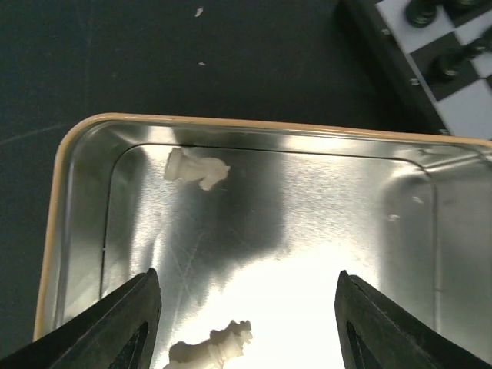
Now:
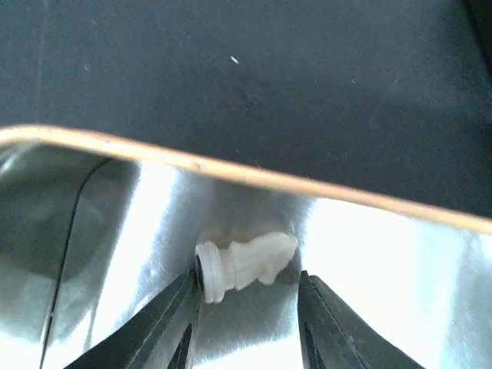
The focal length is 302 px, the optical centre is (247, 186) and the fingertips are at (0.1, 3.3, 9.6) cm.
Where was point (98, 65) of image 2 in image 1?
[121, 74]
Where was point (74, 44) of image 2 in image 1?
[105, 61]
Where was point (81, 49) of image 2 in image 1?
[110, 64]
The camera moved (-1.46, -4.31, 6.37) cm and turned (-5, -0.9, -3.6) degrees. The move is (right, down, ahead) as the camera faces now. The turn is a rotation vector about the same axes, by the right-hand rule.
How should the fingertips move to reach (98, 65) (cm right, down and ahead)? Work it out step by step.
Match in image 1: (121, 74)
Lens distortion: small
With the camera's turn undone = (121, 74) rotated by (5, 0.9, 3.6) degrees = (130, 36)
Parallax in x = 130 − 98 = 32 px
Pixels from centre = 130 − 247 = -117 px
Depth = (focal length × move right − pixels from centre × move ahead) / parallax = (302 × (-1.46) − (-117) × 6.37) / 32 = (-440.92 − (-745.29)) / 32 = 304.37 / 32 = 9.5 cm
Right of the camera = (x − centre x) × depth / focal length = (98 − 247) × 9.5 / 302 = -4.7 cm
Down from the camera = (y − centre y) × depth / focal length = (65 − 186) × 9.5 / 302 = -3.8 cm
Offset = (right, down, depth) − fingertips = (-4.7, -3.8, 9.5) − (0.1, 3.3, 9.6) = (-4.8, -7.1, -0.1) cm
Is that point where the fingertips would close? no
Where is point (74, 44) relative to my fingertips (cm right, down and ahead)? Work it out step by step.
Match in image 1: (105, 61)
Lens distortion: small
With the camera's turn undone = (105, 61) rotated by (5, 0.9, 3.6) degrees = (114, 21)
Parallax in x = 114 − 74 = 40 px
Pixels from centre = 114 − 247 = -133 px
Depth = (focal length × move right − pixels from centre × move ahead) / parallax = (302 × (-1.46) − (-133) × 6.37) / 40 = (-440.92 − (-847.21)) / 40 = 406.29 / 40 = 10.2 cm
Right of the camera = (x − centre x) × depth / focal length = (74 − 247) × 10.2 / 302 = -5.8 cm
Down from the camera = (y − centre y) × depth / focal length = (44 − 186) × 10.2 / 302 = -4.8 cm
Offset = (right, down, depth) − fingertips = (-5.8, -4.8, 10.2) − (0.1, 3.3, 9.6) = (-5.9, -8.1, 0.6) cm
Is that point where the fingertips would close? no
